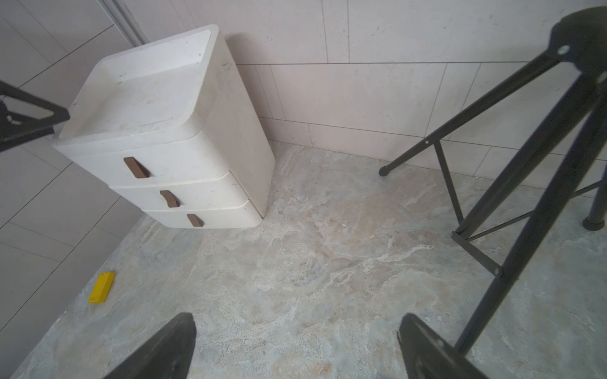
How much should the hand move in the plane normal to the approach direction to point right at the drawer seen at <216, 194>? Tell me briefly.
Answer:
Move 14.4 centimetres to the left and 7.3 centimetres down.
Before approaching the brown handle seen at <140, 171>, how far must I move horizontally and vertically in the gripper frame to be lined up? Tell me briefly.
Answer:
Shift 25.0 centimetres to the left and 2.5 centimetres down.
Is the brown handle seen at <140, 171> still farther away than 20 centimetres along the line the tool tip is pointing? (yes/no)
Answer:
yes
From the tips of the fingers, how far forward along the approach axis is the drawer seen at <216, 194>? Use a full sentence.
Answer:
Along where the gripper points, the separation between its tips and the drawer seen at <216, 194> is 28.2 centimetres.
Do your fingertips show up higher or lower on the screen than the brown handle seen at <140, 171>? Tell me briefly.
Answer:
The fingertips are lower in the picture.
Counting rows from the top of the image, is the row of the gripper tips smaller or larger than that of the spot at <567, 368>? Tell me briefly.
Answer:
The row number is smaller for the gripper tips.
